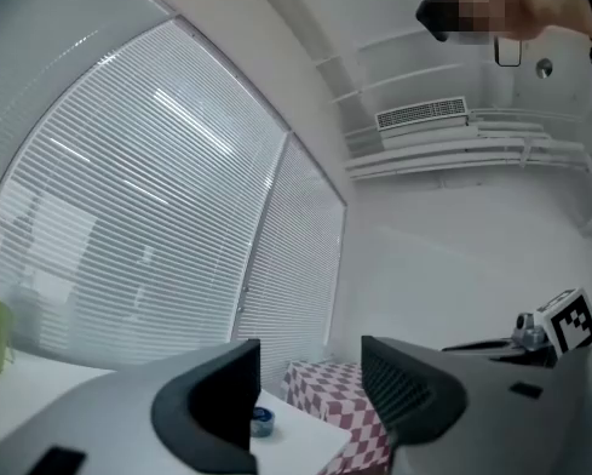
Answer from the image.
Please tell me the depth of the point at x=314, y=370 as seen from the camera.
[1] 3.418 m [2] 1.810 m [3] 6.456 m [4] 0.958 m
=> 4
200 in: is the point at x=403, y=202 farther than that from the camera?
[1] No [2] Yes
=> 1
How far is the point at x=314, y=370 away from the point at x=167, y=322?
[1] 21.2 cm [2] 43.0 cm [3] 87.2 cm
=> 3
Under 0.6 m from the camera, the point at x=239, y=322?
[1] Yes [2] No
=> 2
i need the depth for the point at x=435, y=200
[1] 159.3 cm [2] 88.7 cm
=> 1
